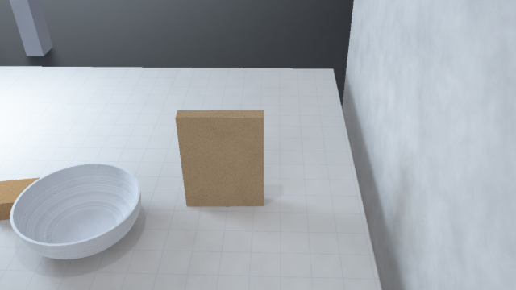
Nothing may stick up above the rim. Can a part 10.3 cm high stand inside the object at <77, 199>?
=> no
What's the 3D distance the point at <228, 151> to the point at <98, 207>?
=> 26.1 cm
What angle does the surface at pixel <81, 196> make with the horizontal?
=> 39°
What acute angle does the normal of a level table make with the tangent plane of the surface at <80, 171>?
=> 7°
